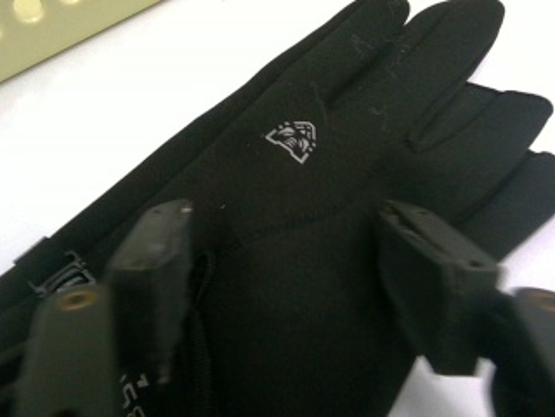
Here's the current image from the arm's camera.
Relative to the camera, pixel [354, 282] sits at a depth of 9.3 centimeters.
Relative to the camera, pixel [143, 327] sits at a depth of 6.5 centimeters.
Relative to the camera, pixel [45, 70] is deeper than pixel [254, 148] by 2.6 centimeters.
Relative to the camera, pixel [404, 169] sits at a depth of 10.6 centimeters.
